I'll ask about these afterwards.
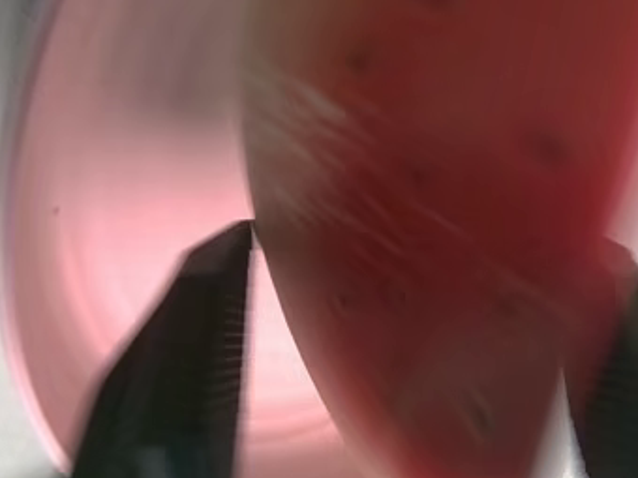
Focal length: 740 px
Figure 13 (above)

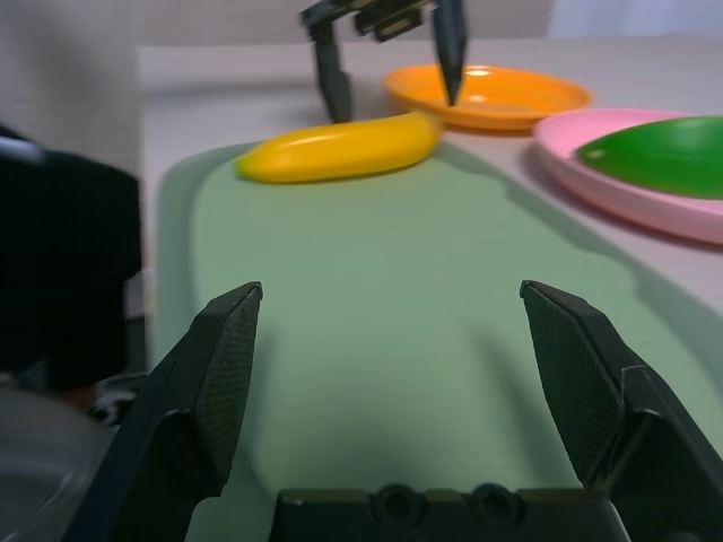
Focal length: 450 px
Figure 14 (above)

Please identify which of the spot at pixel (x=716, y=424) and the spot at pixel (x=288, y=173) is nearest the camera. Looking at the spot at pixel (x=716, y=424) and the spot at pixel (x=288, y=173), the camera sits closer to the spot at pixel (x=716, y=424).
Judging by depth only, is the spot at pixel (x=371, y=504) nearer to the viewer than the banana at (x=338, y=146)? Yes.
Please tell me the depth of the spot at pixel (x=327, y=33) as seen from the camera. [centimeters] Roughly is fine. The camera sees the spot at pixel (x=327, y=33) at a depth of 31 centimeters.
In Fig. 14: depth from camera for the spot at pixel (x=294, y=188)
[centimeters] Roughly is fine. Relative to the camera, the spot at pixel (x=294, y=188) sits at a depth of 28 centimeters.
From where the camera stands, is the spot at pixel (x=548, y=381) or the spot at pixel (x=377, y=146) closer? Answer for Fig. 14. Comparing the spot at pixel (x=548, y=381) and the spot at pixel (x=377, y=146), the smaller distance from the camera belongs to the spot at pixel (x=548, y=381).
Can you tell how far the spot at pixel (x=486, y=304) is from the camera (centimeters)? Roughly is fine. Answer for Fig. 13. From the look of it, the spot at pixel (x=486, y=304) is 9 centimeters from the camera.
